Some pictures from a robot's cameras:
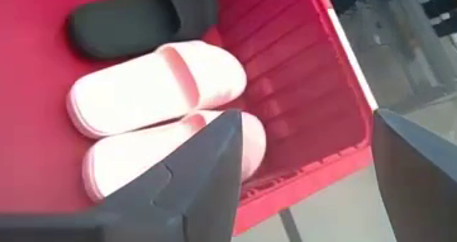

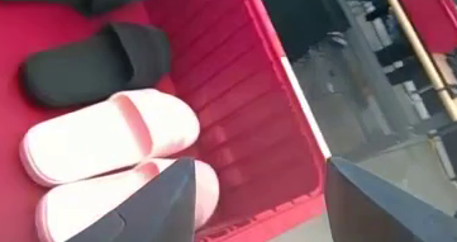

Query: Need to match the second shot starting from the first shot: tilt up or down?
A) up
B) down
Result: A) up
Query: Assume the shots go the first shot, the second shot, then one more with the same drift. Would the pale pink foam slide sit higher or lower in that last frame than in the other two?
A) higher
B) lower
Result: B) lower
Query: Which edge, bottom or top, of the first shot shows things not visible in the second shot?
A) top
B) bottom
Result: B) bottom
